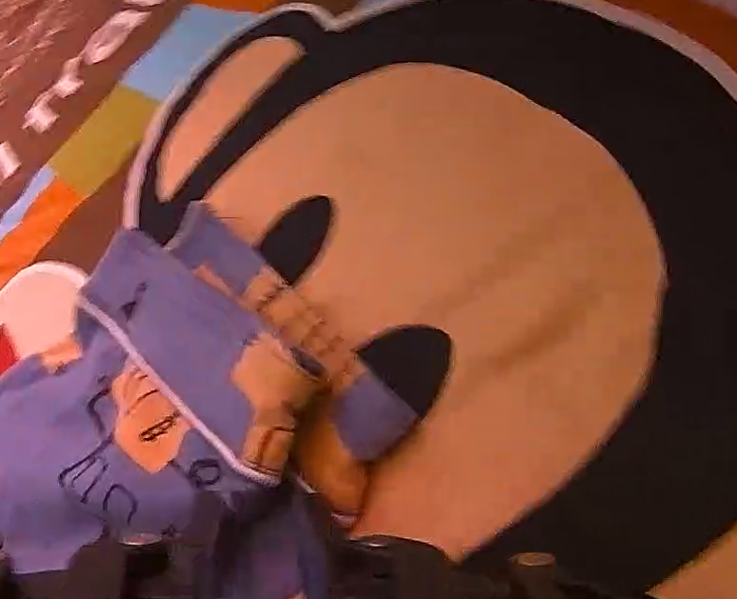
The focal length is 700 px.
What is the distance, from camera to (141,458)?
165 millimetres

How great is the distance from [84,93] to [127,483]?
320mm

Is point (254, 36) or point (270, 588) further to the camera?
point (254, 36)

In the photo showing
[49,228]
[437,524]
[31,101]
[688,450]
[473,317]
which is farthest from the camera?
[31,101]

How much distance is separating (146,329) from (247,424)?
1.89 inches

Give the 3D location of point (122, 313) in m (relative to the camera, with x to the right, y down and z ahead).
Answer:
(-0.069, 0.004, 0.193)

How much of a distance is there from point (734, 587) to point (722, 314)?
0.174ft

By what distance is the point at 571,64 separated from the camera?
0.186 meters

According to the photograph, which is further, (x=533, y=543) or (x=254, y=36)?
(x=254, y=36)

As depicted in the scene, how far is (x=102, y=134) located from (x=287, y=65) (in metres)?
0.137

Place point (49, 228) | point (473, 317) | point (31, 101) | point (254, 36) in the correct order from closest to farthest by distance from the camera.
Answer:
point (473, 317), point (254, 36), point (49, 228), point (31, 101)

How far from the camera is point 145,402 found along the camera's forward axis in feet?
0.565

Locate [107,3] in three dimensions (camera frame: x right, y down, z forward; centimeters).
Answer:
(-18.8, -22.6, 47.6)

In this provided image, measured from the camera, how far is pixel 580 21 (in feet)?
0.626

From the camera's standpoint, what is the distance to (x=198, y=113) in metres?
0.298

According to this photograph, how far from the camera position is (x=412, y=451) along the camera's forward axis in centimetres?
15.9

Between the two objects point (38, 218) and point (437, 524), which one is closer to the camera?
point (437, 524)

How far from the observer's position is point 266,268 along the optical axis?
0.210m

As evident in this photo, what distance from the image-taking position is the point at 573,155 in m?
0.172

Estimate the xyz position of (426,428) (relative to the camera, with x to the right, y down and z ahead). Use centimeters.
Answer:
(1.3, 2.9, 16.1)

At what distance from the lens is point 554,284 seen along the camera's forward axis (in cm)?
15.9

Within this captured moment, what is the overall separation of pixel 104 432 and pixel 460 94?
0.140m
